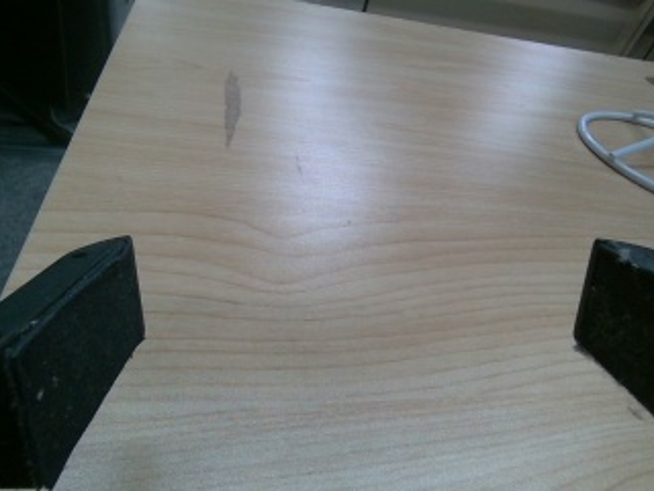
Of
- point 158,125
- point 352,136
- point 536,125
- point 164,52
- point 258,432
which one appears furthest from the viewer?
point 536,125

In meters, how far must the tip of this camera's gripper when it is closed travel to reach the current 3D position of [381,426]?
0.06

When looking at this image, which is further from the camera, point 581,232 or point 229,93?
point 229,93

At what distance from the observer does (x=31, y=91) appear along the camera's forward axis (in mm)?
1286

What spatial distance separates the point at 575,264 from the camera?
21.5 centimetres

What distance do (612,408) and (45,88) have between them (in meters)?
1.56

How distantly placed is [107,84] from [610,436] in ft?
0.94

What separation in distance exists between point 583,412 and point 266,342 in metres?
0.11

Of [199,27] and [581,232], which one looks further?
[199,27]

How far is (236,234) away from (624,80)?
48.8 cm

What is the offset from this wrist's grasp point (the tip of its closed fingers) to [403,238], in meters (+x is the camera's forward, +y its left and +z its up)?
(0.090, -0.028, 0.005)

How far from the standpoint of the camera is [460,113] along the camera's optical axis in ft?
1.04

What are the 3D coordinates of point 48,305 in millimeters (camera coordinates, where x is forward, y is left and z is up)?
(63, 41, -9)

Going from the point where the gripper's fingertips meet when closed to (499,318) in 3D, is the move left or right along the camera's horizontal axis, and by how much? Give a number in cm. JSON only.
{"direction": "right", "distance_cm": 6.2}

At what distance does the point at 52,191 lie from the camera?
0.18 m

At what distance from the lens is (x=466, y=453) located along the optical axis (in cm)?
13.5

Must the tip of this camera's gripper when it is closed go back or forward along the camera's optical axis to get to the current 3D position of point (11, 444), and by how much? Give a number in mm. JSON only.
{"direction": "back", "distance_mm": 54}

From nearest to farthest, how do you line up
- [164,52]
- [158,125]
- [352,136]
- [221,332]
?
[221,332] < [158,125] < [352,136] < [164,52]

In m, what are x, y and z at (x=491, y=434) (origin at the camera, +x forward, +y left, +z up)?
(0.141, -0.052, -0.060)

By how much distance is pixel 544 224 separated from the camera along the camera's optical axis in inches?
9.28

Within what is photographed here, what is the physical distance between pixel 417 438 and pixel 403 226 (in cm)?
10.0

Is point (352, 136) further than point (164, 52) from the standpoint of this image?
No

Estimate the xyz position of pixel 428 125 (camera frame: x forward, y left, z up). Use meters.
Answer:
(0.292, -0.066, 0.078)

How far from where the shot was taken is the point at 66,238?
0.528 feet

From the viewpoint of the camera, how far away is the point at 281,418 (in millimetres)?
130

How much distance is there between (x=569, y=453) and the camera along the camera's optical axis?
14.2 centimetres

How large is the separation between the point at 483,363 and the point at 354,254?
0.07m
